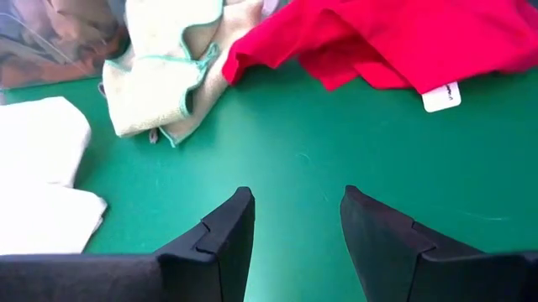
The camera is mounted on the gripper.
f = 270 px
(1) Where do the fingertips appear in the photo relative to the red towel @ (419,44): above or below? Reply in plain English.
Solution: The fingertips appear below the red towel @ (419,44) in the photo.
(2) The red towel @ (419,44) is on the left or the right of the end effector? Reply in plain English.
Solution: Right, I think.
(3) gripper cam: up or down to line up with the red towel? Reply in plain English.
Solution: Move up in the image.
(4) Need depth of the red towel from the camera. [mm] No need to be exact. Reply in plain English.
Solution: Roughly 254 millimetres.
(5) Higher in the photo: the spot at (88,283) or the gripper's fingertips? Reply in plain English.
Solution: In the photo, the gripper's fingertips appear higher than the spot at (88,283).
